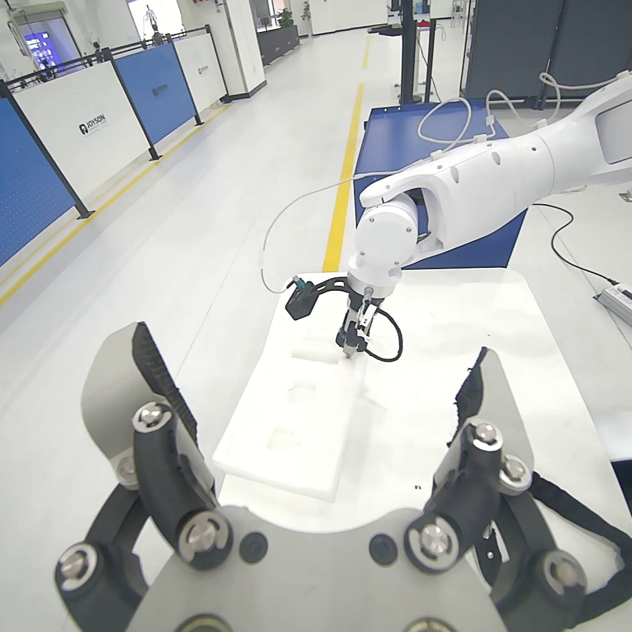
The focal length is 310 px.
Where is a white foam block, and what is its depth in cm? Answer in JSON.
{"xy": [285, 434], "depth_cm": 50.4}
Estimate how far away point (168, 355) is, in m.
1.531
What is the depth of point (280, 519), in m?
0.446
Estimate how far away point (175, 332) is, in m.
1.633
